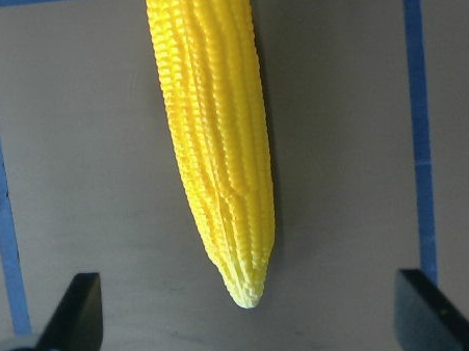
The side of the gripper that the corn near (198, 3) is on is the left.
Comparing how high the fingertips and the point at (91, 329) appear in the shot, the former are higher.
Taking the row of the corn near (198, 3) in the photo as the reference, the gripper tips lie below it.
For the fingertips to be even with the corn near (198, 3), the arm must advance 6.8cm.
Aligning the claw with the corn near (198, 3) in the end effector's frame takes 1.6cm left and 9.9cm up.
